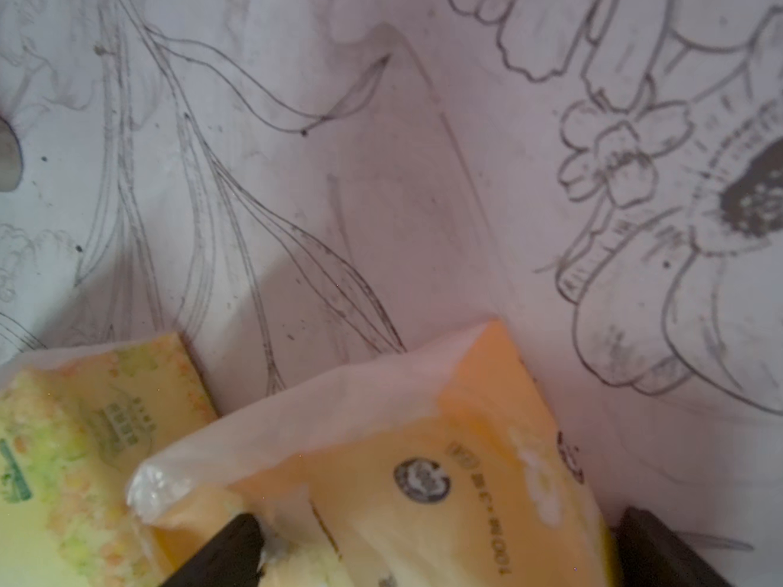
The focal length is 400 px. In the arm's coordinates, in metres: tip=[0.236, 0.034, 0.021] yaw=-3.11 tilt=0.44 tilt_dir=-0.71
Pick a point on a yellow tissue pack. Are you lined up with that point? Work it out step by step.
Yellow tissue pack: pixel (38, 559)
Spot straight below the gripper: (461, 498)
Error right in the picture ≈ -0.096 m
Error up in the picture ≈ -0.010 m
Picture right, in the arm's axes = (cos(yaw), sin(yaw)) = (cos(-3.11), sin(-3.11)) = (-1.000, -0.032)
Picture up, in the arm's axes = (-sin(yaw), cos(yaw)) = (0.032, -1.000)
Move = error right × picture right + error up × picture up = -0.096 × (-1.000, -0.032) + (-0.010) × (0.032, -1.000) = (0.096, 0.013) m
New position = tip + move = (0.236, 0.034) + (0.096, 0.013) = (0.332, 0.047) m
Distance to move = √(0.096² + 0.013²) = 0.097 m
Lined up (within 0.02 m)? 0.097 ≥ 0.02, so no
